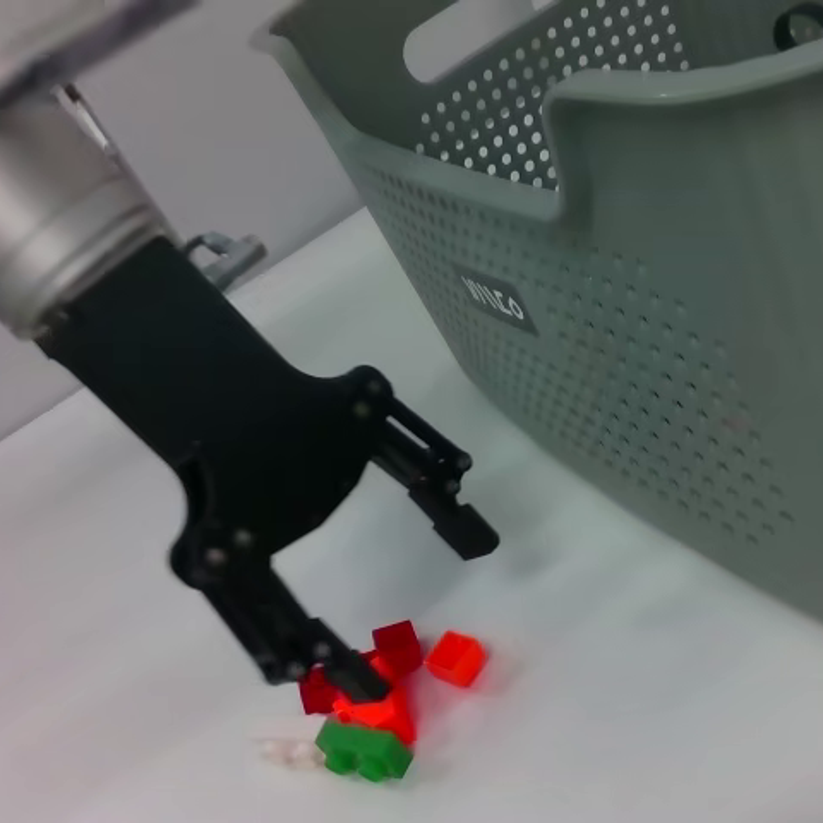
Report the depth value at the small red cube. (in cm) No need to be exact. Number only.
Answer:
37
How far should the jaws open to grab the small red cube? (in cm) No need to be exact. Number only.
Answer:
2
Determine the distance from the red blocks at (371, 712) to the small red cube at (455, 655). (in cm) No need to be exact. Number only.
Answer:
4
